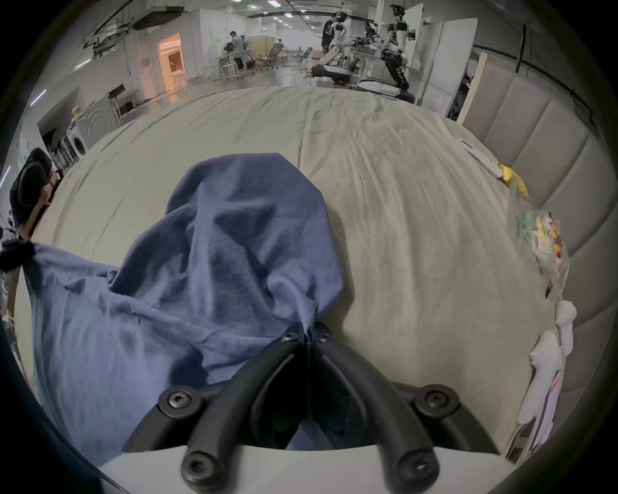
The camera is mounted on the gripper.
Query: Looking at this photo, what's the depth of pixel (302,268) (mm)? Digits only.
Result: 124
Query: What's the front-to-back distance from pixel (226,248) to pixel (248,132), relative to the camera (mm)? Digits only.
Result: 118
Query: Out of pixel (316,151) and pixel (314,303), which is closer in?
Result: pixel (314,303)
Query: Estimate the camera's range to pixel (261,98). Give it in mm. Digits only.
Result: 351
